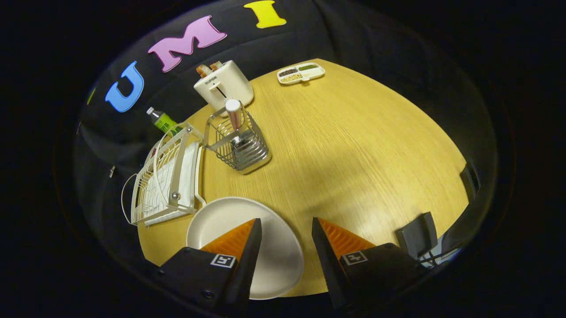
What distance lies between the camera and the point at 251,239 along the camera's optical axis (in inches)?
4.04

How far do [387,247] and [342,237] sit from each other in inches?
1.62

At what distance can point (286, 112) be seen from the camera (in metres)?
0.297

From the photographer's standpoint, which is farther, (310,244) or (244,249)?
(310,244)

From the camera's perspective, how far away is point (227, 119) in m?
0.379

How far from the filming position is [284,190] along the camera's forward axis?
7.97 inches

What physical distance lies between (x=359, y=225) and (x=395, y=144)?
148 mm

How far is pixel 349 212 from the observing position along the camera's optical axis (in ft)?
0.503

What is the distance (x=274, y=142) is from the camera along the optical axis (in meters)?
0.261

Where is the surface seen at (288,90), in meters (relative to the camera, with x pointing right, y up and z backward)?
(0.005, 0.237, -0.353)

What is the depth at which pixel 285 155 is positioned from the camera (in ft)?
0.771

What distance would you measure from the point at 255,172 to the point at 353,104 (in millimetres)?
244

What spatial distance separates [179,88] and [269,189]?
0.721 meters

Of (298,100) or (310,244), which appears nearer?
(310,244)

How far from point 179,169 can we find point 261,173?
162 mm

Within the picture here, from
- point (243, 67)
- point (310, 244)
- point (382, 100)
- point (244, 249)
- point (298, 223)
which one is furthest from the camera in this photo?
point (243, 67)

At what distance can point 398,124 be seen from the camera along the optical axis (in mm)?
189

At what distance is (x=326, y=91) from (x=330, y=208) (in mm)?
296

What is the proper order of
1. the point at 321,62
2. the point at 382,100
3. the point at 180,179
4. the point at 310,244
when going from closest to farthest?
the point at 310,244 < the point at 382,100 < the point at 180,179 < the point at 321,62

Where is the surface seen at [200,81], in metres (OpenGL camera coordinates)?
(-0.224, 0.251, -0.265)

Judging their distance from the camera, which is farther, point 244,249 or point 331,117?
point 331,117

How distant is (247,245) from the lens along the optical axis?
0.091m

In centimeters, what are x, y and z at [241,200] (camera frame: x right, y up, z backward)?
(-6.3, -5.7, -18.9)
